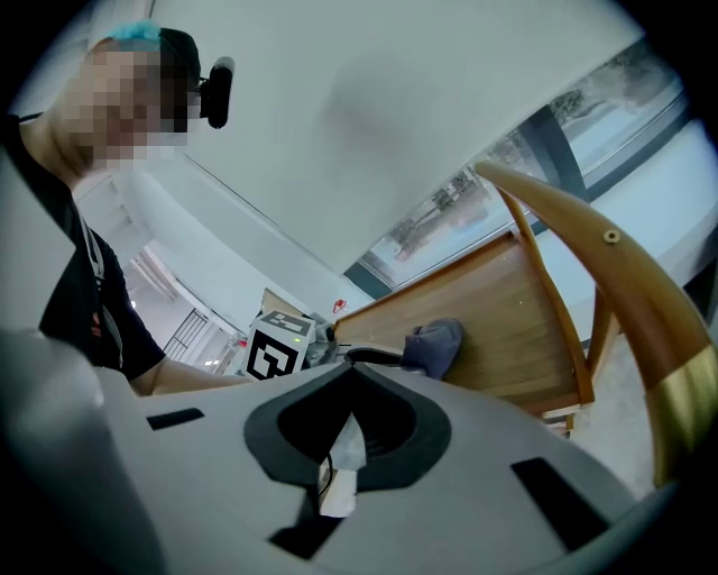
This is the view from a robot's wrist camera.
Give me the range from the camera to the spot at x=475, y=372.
0.170 m

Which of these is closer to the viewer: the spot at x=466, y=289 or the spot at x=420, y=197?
the spot at x=466, y=289

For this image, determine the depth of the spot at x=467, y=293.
0.263 m

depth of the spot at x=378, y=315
0.477 m

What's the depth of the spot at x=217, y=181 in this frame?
0.633 m

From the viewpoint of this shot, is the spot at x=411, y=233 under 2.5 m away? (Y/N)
Y

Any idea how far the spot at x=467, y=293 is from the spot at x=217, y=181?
1.104 m

